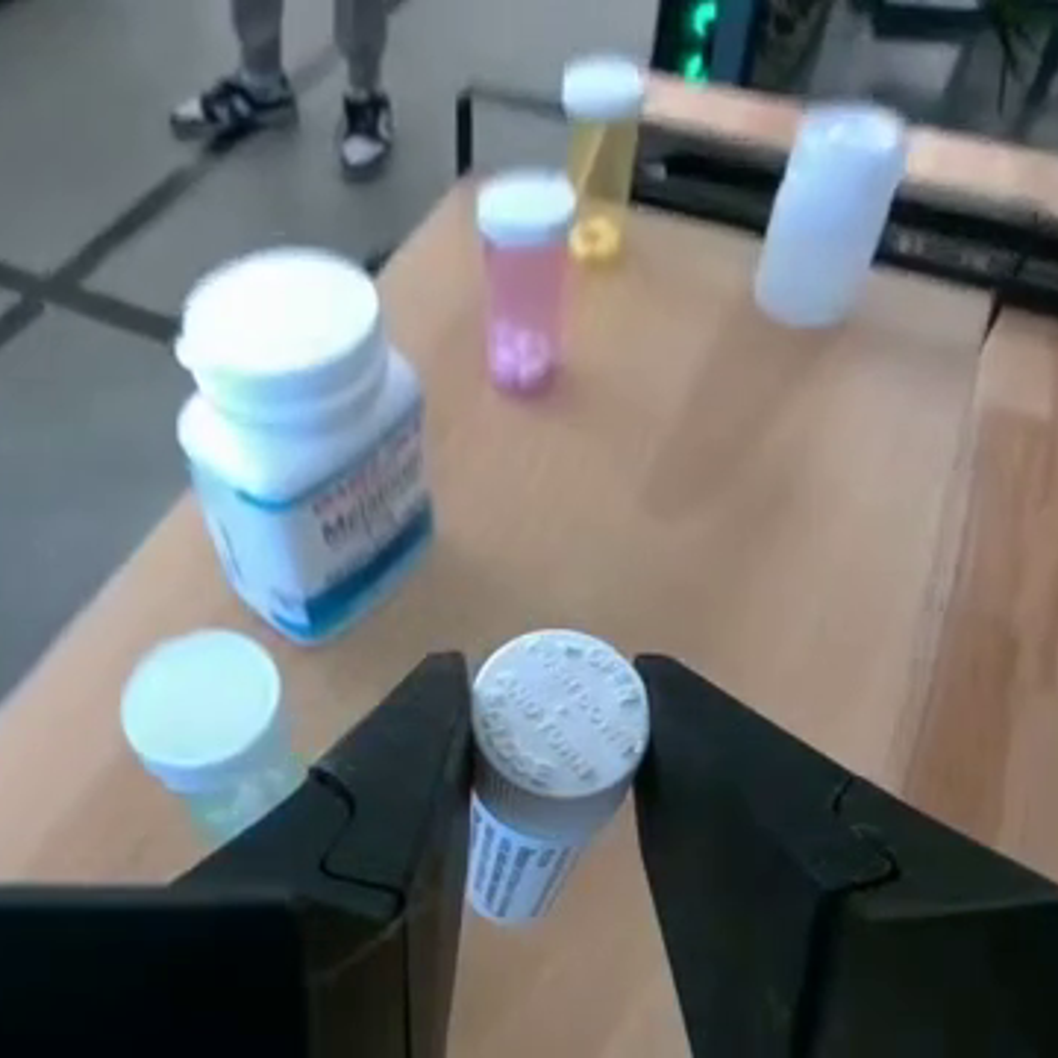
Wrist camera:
For which would a laser rangefinder at the camera measure a longer light flight time: the pink bottle near (527, 201) or the white cap near (201, 692)?
the pink bottle
A graduated filter darkens the photo progressively toward its bottom edge. Which of the pink bottle near (527, 201) or the white cap near (201, 692) gets darkened more?
the white cap
Slicing the image top to bottom at a point between the pink bottle near (527, 201) and the white cap near (201, 692), would the white cap near (201, 692) be in the right or left half?
left
Sweeping your gaze down the frame from its upper edge, which would you notice first, the pink bottle near (527, 201) or the white cap near (201, 692)?
the pink bottle
What sign is the white cap near (201, 692)'s horizontal offset from centre if leftward counts as positive, positive or negative?
positive
If this photo were converted to a disparity image with closer points shown lighter, which would be darker, the pink bottle near (527, 201) or the white cap near (201, 692)?
the pink bottle
